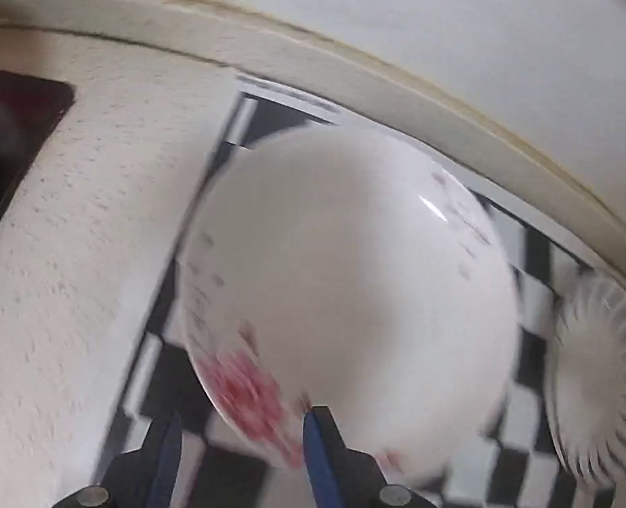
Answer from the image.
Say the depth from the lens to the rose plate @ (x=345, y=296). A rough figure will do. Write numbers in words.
Twenty-four centimetres.

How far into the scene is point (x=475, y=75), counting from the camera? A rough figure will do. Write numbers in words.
Twenty-nine centimetres.

